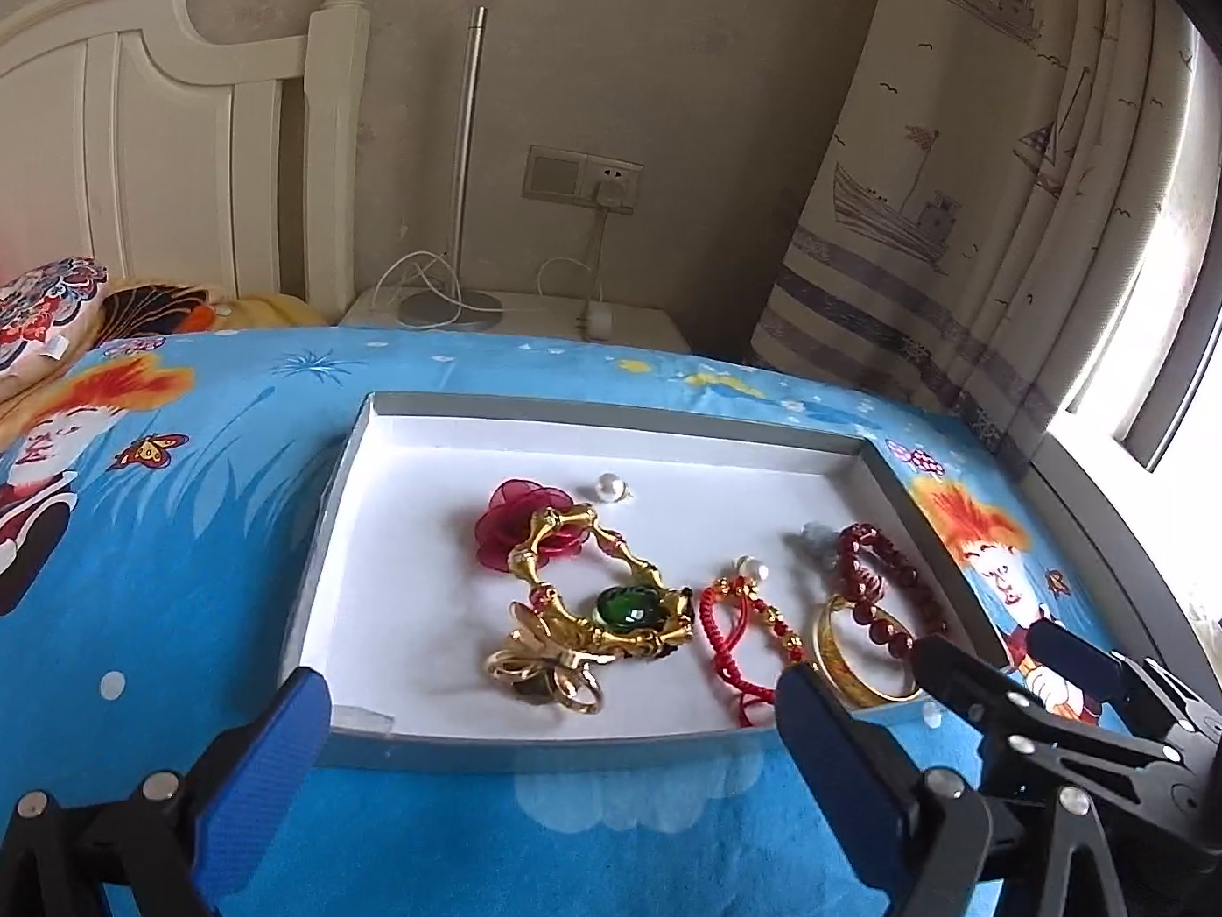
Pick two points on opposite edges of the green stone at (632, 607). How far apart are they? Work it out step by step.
Physical span ≈ 2.5 cm
Endpoints: (597, 614), (660, 603)
Span in pixels = √((660 - 597)² + (614 - 603)²) = 64 px
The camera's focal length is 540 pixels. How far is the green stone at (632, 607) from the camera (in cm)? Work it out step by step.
Distance from the camera = focal length × physical span / span in pixels = 540 × 2.5 / 64 = 21.1 cm
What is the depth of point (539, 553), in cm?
21.3
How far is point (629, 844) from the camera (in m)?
0.148
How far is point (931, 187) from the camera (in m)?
0.426
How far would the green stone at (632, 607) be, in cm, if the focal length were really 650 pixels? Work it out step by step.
Distance from the camera = focal length × physical span / span in pixels = 650 × 2.5 / 64 = 25.4 cm
